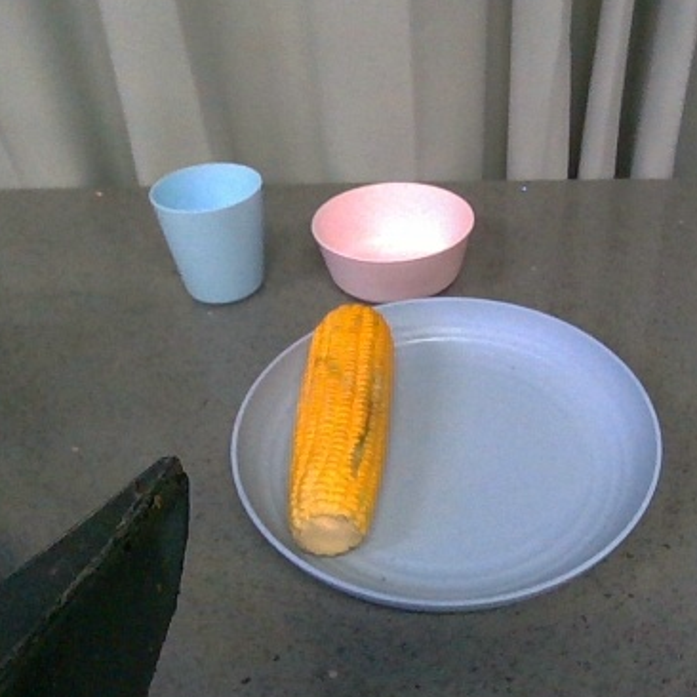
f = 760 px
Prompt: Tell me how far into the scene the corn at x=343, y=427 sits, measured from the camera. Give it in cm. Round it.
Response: Around 37 cm.

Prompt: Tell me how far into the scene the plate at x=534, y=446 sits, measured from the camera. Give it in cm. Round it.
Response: Around 42 cm.

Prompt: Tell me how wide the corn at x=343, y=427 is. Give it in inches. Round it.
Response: 2 in, roughly.

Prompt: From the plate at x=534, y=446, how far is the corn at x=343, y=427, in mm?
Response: 110 mm

